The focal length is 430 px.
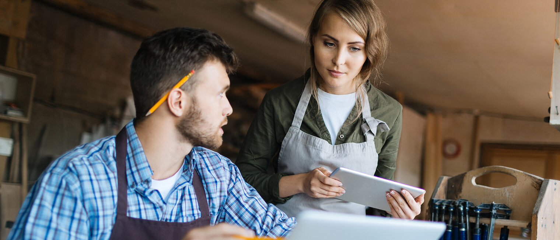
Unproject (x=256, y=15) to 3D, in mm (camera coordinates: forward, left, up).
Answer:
(4121, 226, 993)

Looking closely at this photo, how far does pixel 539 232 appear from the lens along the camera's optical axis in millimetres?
1738

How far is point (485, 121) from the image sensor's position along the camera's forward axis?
8070 millimetres

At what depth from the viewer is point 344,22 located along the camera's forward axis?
1.79 meters

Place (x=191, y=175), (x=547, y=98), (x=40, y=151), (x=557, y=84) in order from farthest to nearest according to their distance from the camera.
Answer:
(x=547, y=98)
(x=40, y=151)
(x=557, y=84)
(x=191, y=175)

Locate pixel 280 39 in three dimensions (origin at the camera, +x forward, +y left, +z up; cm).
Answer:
(503, -1, 93)

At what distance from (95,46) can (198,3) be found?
5.32 feet

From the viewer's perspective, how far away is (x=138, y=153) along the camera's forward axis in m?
1.30

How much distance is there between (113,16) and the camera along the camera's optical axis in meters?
5.01

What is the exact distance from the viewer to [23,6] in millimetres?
3986

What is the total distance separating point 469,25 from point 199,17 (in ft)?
8.91

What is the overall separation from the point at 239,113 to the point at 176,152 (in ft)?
17.5

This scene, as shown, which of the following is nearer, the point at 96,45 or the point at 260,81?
the point at 96,45

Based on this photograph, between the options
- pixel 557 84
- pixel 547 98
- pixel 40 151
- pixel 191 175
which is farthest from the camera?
pixel 547 98

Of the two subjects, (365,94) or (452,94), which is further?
(452,94)

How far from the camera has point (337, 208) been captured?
6.46 feet

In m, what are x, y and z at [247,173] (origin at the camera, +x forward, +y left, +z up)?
(1.99, 0.15, -0.24)

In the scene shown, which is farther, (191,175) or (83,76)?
(83,76)

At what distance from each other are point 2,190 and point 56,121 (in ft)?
4.03

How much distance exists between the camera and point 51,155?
4.69 meters

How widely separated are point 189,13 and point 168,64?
3417 mm

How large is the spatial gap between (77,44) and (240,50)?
2.00 m

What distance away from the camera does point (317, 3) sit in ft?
12.5
